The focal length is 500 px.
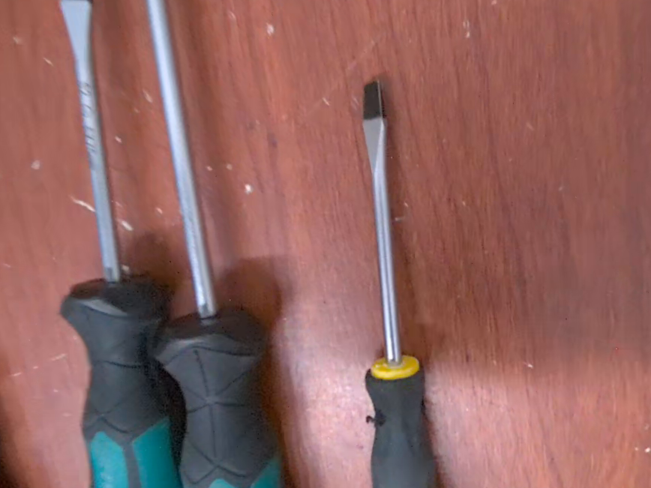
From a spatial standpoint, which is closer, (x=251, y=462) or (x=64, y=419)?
(x=251, y=462)

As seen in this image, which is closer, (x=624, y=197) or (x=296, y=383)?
(x=624, y=197)

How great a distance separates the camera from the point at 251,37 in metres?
0.15

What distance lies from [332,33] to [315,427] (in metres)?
0.11

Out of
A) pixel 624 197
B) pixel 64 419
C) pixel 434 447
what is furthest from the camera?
pixel 64 419

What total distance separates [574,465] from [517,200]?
81 mm

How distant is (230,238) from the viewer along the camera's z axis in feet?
0.53

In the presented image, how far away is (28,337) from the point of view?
18.3 centimetres

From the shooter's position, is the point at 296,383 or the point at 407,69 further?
the point at 296,383

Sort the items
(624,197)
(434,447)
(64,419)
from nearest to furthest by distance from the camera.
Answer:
(624,197) → (434,447) → (64,419)

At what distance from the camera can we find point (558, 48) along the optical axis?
132 millimetres

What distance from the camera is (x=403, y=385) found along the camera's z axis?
0.14m

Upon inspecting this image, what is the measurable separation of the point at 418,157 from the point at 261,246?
54 millimetres

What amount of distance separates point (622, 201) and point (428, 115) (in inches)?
2.38

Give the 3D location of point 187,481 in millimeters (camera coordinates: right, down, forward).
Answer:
(-37, 63, 151)

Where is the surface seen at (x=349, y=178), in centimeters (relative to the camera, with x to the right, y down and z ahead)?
(0.8, -1.8, 15.1)

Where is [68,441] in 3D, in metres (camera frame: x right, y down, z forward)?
(-0.082, 0.062, 0.186)

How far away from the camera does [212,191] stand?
162 millimetres

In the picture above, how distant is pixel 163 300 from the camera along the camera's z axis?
15.9 cm

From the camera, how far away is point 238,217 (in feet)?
0.53

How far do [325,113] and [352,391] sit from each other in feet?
0.26

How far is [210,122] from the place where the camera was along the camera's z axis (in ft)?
0.52

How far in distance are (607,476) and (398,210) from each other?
10.3 centimetres
